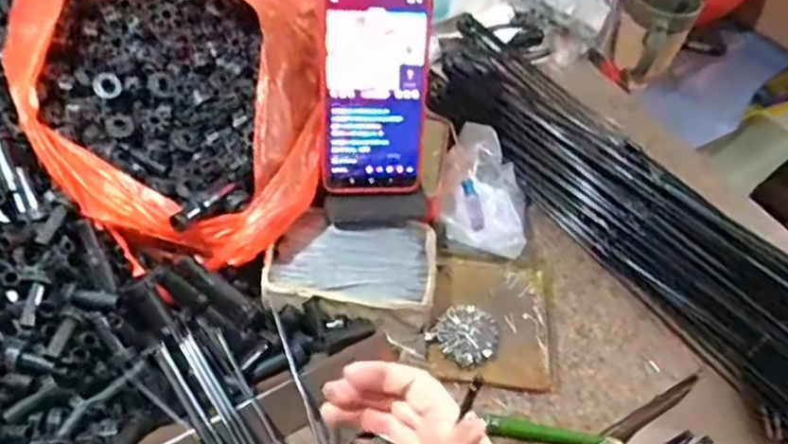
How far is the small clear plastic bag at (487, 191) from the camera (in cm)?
58.4
